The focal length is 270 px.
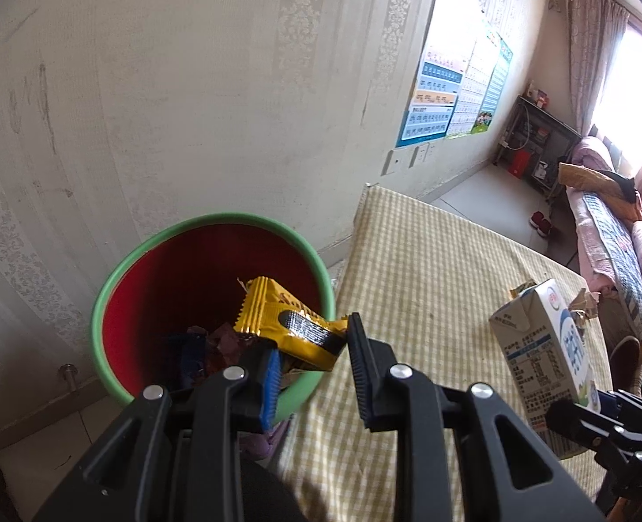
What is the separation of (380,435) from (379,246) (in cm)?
23.7

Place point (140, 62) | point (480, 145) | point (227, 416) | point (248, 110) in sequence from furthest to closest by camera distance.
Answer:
point (480, 145)
point (248, 110)
point (140, 62)
point (227, 416)

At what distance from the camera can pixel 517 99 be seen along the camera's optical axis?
158.4 cm

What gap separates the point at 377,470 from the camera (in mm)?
175

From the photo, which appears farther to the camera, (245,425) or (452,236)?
(452,236)

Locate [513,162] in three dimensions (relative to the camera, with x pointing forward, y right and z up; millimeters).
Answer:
(1959, 1813, 905)

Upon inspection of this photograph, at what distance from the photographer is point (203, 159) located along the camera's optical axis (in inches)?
14.80

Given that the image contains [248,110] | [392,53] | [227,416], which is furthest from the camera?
[392,53]

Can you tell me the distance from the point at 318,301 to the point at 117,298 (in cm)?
22.1

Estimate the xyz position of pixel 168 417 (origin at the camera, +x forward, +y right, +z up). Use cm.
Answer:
(6.2, -4.6, -4.7)

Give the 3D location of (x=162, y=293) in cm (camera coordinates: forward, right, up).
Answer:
(31.1, -20.7, -4.3)

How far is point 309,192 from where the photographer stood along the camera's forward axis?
2.038 ft

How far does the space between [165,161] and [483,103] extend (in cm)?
148.0

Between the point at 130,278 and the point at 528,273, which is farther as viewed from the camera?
the point at 528,273

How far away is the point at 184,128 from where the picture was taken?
1.044 ft

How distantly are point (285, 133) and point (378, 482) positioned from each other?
1.708 feet

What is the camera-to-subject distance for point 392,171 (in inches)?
32.88

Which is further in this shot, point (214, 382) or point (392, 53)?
point (392, 53)

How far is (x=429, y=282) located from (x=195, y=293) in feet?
1.031

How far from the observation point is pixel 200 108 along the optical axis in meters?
0.314

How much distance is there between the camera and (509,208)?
60.08 inches

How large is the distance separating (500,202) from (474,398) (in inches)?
76.83

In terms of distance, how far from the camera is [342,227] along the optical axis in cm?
84.2
